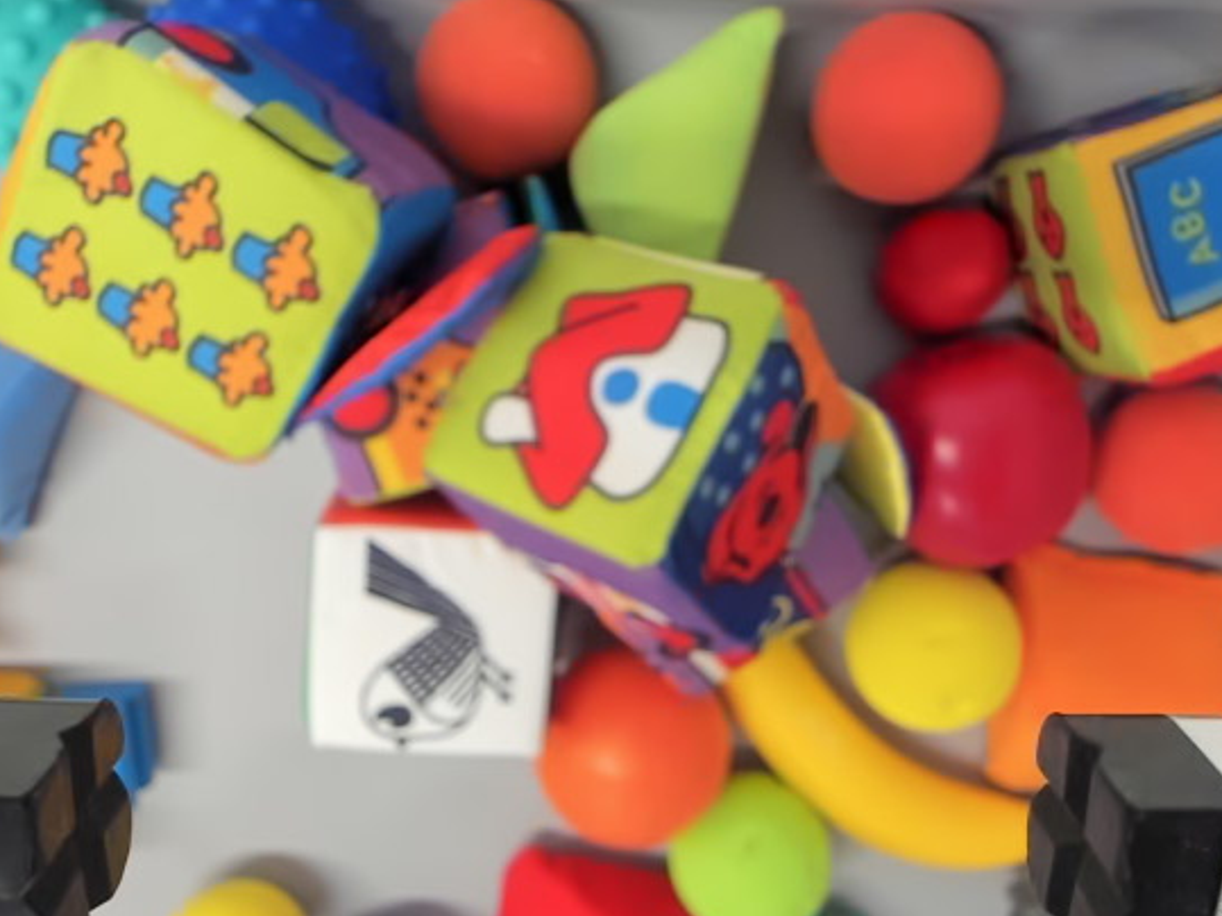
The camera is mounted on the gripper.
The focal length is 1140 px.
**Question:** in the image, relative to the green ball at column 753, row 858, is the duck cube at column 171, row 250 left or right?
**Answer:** Left.

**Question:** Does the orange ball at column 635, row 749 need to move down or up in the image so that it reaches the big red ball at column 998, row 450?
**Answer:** Up.

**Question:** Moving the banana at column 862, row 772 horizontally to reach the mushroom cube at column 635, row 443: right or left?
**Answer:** Left.

